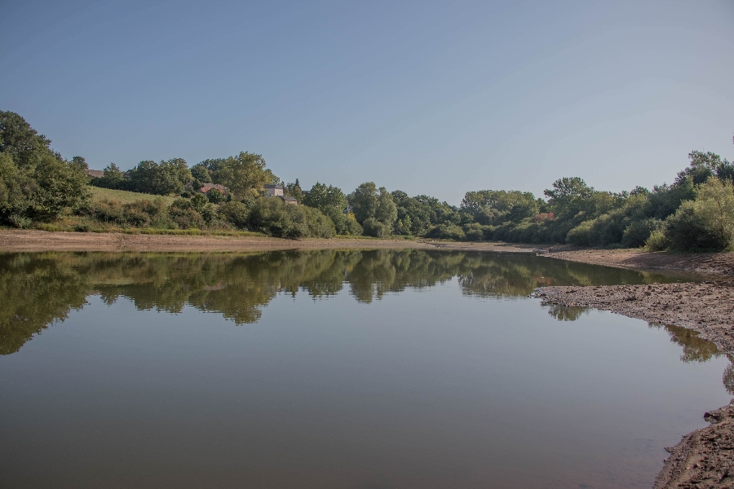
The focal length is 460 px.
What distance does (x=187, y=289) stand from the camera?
18.8 meters

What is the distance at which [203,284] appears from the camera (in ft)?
68.0

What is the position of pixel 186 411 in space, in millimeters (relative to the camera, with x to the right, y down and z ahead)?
(-2720, 2523, 6875)

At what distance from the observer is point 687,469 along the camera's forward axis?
549 cm

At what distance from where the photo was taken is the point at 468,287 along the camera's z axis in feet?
80.9

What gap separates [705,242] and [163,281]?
39.2 meters

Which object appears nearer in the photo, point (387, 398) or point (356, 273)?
point (387, 398)

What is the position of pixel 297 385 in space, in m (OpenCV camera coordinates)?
(-1.24, 2.51, 8.14)

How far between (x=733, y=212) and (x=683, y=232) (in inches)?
155

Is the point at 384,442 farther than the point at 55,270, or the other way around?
the point at 55,270

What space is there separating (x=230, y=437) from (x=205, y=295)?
12.3m

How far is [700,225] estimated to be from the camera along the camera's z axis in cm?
3556

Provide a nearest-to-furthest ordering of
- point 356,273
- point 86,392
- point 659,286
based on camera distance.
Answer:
point 86,392 → point 659,286 → point 356,273

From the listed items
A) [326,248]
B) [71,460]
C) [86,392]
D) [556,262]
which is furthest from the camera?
[326,248]

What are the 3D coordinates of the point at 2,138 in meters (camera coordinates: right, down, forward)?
(-54.32, -15.76, 68.12)

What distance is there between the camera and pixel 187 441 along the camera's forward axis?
596cm

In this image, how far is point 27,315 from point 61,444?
8.93 meters

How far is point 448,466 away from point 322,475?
156 cm

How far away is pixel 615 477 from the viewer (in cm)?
552

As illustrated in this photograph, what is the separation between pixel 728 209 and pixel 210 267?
125 ft

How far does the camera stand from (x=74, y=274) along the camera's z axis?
22.0 m

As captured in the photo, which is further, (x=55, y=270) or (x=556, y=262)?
(x=556, y=262)

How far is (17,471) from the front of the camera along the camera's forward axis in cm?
516
